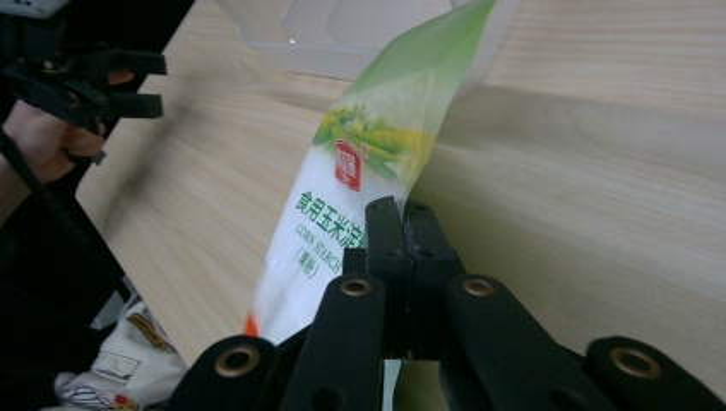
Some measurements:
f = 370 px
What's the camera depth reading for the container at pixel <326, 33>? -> Roughly 33.1 cm
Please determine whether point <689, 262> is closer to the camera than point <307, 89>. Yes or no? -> Yes
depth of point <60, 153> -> Roughly 37.1 cm
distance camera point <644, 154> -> Roughly 16.9 cm
